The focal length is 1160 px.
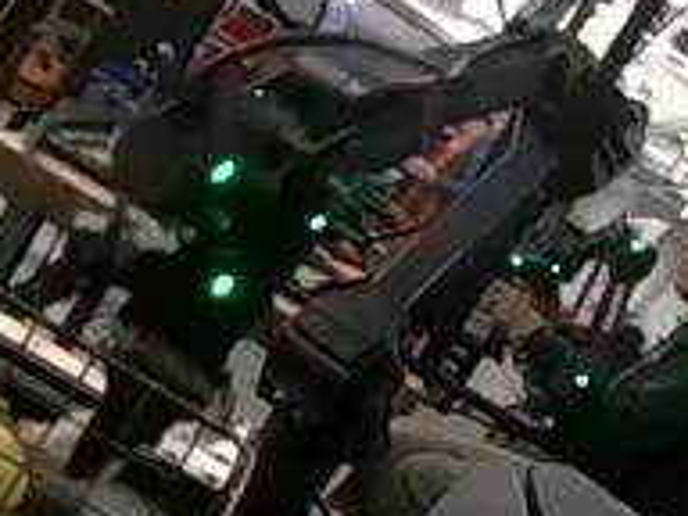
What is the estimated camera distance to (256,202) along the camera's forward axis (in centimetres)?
61.0

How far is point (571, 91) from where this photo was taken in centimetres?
78.4

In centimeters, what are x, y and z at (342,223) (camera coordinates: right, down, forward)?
(0.0, -1.9, 66.9)

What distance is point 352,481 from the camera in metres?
0.80

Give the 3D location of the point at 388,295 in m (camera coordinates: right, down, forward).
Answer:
(0.031, 0.025, 0.769)

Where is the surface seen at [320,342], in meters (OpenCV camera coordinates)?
(-0.013, 0.055, 0.747)

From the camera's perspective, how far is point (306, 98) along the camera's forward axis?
0.64 metres

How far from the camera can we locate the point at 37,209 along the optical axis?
179.9cm

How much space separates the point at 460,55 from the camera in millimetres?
707

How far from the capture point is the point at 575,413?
1885 millimetres

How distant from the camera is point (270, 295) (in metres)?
0.65

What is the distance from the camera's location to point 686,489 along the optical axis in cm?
194.8
